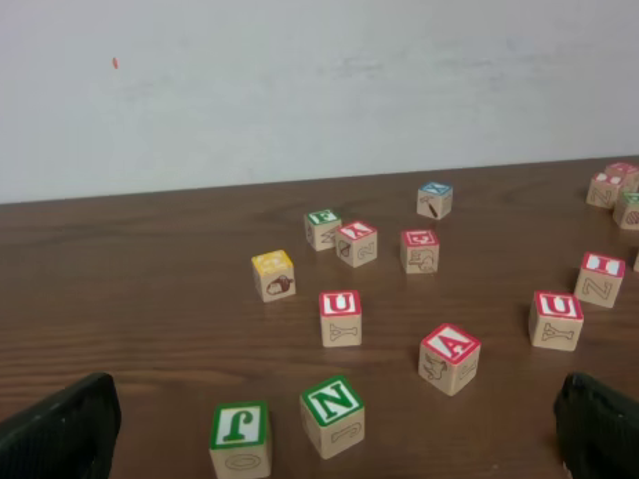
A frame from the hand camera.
Q1. please estimate depth for the surface at x=460, y=453
A1. The depth is 0.260 m.

Q2. Compare the surface at x=178, y=207 with the surface at x=191, y=345: which one is closer to the camera?
A2. I'd say the surface at x=191, y=345.

Q3. Compute the norm of the vector from the surface at x=638, y=116 to the surface at x=178, y=207.
A3. Around 0.637 m, point to point.

Q4. Give me the direct distance from the surface at x=460, y=453 to the surface at x=309, y=210.
A4. About 0.338 m apart.

Q5. How far are the surface at x=191, y=345 and the surface at x=569, y=13 from each other?
A5. 0.575 m

Q6. How far from the camera would you say the surface at x=638, y=116 is?
A6. That's 0.609 m.

Q7. How far from the camera would you say the surface at x=309, y=210 is?
A7. The depth is 0.542 m.

